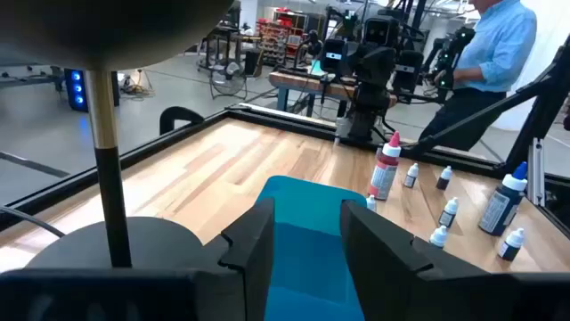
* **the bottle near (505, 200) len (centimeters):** 12.0
